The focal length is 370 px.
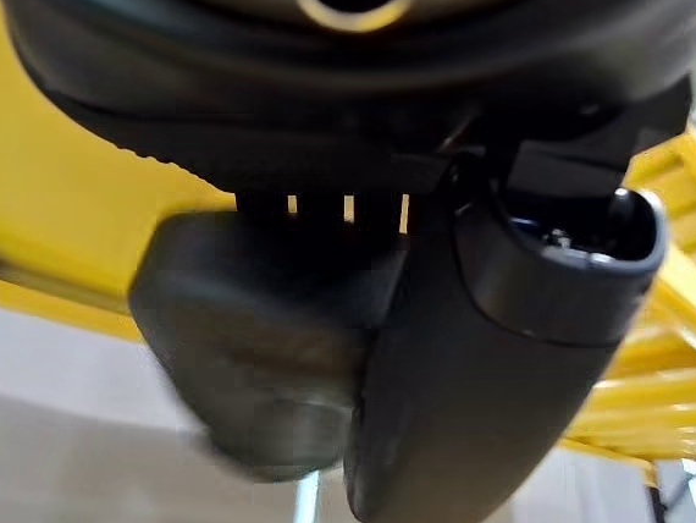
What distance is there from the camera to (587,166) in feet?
0.20

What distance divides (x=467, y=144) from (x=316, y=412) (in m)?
0.08

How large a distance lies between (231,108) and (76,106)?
28mm

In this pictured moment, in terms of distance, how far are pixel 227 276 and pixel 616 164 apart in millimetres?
79

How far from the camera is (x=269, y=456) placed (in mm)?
116

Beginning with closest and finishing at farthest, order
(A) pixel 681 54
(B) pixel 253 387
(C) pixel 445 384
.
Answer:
1. (A) pixel 681 54
2. (C) pixel 445 384
3. (B) pixel 253 387

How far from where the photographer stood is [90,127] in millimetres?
66

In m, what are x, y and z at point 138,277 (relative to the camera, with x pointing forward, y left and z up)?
(0.091, 0.051, -0.004)

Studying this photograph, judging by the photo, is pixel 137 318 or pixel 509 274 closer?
pixel 509 274

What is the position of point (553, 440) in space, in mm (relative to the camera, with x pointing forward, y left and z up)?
(77, -43, -37)

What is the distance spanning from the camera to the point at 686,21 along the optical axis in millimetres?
48

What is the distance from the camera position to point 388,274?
0.311 feet

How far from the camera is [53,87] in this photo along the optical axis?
6.1 cm

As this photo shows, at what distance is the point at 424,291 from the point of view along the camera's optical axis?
7.2cm

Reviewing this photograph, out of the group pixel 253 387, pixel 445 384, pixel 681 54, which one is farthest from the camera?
pixel 253 387

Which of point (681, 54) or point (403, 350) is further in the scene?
point (403, 350)

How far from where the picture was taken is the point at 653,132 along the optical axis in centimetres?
5.8

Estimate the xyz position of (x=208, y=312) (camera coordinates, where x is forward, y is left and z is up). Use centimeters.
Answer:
(8.6, 3.2, -1.2)

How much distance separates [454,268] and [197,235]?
0.06 m

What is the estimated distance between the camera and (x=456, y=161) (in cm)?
6.4

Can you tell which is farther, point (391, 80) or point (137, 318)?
point (137, 318)

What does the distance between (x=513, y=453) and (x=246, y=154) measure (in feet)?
0.27
